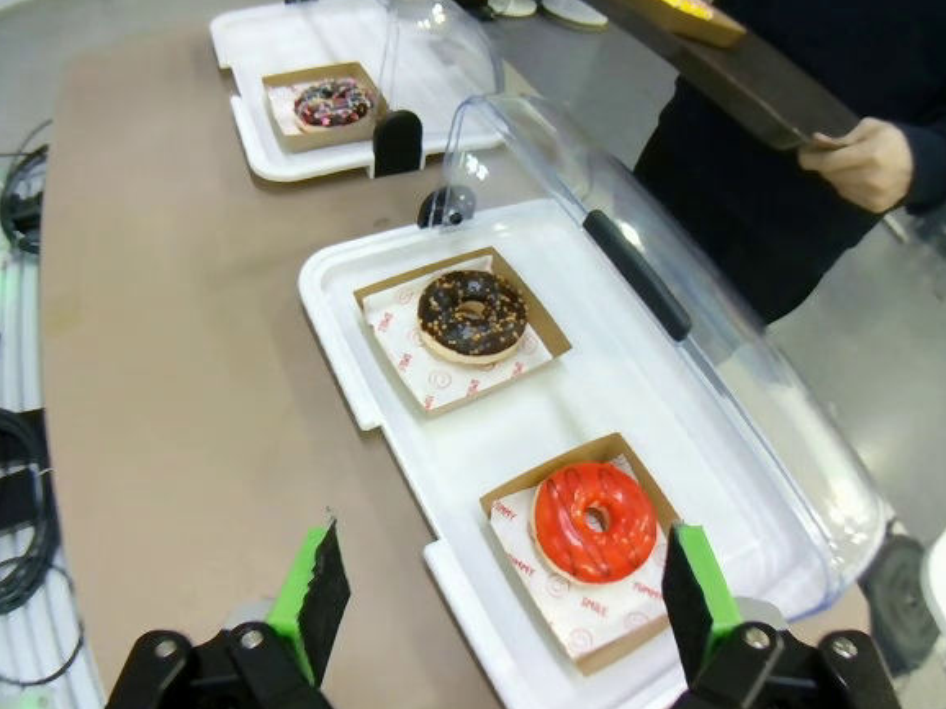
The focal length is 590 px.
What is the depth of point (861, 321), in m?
2.13
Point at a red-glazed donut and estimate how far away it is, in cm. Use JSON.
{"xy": [598, 492], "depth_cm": 41.5}
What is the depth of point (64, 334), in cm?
44.0
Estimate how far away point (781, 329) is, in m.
2.00
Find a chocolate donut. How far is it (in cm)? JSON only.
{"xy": [470, 311], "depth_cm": 49.4}
